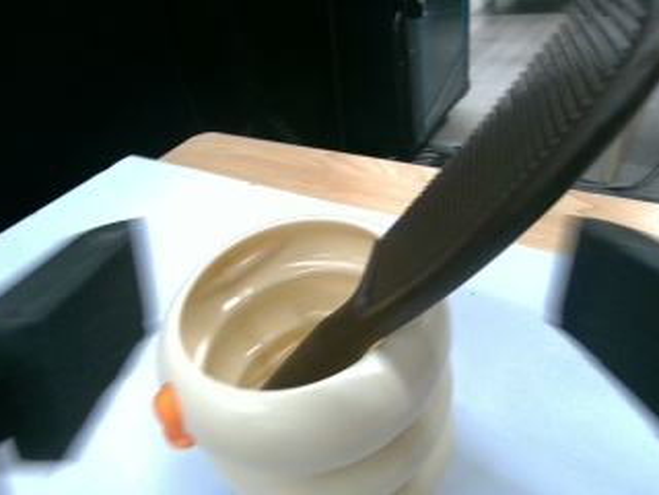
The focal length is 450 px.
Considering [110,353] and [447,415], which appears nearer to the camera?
[110,353]

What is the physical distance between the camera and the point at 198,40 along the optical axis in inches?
50.21

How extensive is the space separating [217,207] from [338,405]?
298 mm

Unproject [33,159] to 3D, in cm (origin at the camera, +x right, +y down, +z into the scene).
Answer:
(-69.5, -20.6, 103.2)

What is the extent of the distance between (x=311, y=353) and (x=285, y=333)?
0.057m

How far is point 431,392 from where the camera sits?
14.0cm

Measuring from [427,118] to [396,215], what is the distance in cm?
147.0

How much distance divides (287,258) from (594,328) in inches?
4.80

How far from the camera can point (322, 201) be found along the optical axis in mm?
369

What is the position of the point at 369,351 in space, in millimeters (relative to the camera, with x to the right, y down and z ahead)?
(11, 30, 128)

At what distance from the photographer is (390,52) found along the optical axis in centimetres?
139.8

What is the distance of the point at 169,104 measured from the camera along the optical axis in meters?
1.264

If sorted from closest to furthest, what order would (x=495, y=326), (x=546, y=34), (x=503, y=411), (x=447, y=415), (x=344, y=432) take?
(x=344, y=432) → (x=447, y=415) → (x=503, y=411) → (x=495, y=326) → (x=546, y=34)

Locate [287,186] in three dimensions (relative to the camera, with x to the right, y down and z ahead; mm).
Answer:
(-40, -57, 423)

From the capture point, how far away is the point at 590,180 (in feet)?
4.827

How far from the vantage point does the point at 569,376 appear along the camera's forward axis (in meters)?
0.216

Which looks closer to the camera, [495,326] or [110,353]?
[110,353]

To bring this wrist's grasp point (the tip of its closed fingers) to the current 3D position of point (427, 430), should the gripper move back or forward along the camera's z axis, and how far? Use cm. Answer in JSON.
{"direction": "forward", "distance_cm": 4.0}

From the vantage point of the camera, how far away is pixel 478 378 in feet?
0.732

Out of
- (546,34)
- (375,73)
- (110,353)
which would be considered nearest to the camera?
(110,353)

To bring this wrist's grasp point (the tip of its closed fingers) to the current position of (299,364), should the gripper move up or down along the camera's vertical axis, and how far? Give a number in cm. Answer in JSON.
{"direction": "down", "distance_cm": 3.1}

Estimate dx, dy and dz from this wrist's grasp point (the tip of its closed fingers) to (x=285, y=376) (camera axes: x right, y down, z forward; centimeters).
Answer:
(-2.1, 3.6, 3.5)

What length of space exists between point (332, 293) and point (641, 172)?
162.7cm

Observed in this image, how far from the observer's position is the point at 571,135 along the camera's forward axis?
0.079 m

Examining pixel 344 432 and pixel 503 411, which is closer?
pixel 344 432

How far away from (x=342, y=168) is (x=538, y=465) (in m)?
0.305

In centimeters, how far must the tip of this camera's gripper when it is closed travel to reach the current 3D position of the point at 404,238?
2.2
